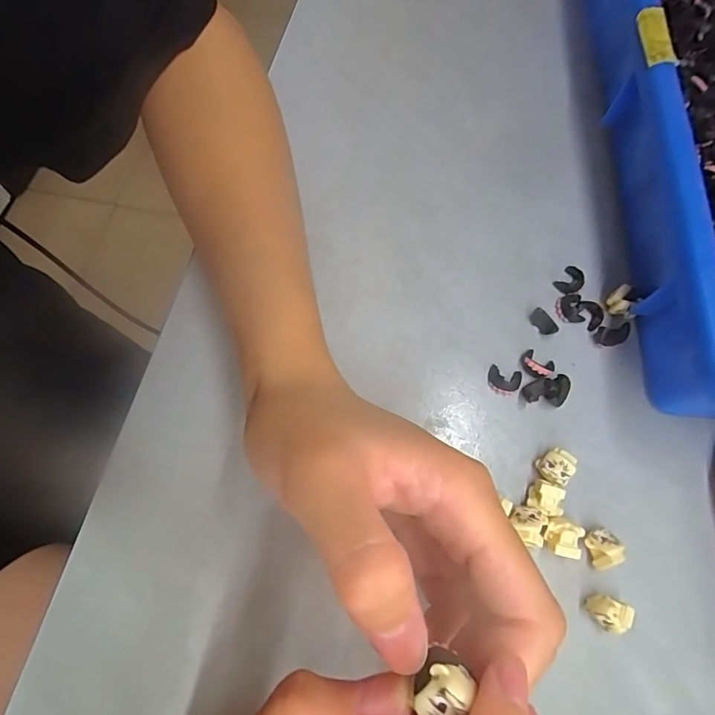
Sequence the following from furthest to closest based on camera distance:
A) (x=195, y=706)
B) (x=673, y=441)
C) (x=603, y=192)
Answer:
1. (x=603, y=192)
2. (x=673, y=441)
3. (x=195, y=706)

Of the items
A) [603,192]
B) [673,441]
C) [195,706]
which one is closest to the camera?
[195,706]

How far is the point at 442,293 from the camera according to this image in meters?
0.249

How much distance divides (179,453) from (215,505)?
0.030 metres

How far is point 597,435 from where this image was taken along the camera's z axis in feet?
0.728

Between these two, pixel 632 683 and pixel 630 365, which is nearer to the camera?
pixel 632 683

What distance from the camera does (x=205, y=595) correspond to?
0.638 ft

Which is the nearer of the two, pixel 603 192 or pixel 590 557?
pixel 590 557

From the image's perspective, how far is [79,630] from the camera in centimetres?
18.8

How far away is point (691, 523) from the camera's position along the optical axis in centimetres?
20.6

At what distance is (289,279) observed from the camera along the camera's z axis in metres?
0.187

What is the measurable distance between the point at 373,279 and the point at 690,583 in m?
0.202

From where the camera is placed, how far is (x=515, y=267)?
10.04 inches

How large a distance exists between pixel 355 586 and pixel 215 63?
242 millimetres

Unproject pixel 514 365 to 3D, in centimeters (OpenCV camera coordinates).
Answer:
(8.0, 0.4, 23.4)

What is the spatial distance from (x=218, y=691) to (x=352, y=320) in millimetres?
172

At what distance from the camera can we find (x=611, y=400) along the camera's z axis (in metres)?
0.229

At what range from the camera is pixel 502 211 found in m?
0.270

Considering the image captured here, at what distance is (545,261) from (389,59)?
187 mm

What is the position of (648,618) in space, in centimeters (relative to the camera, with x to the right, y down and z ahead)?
(12.4, 11.1, 19.6)

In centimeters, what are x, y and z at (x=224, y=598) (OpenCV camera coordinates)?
(-5.6, 10.2, 19.4)

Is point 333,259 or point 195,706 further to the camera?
point 333,259

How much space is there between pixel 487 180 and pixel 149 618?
286mm
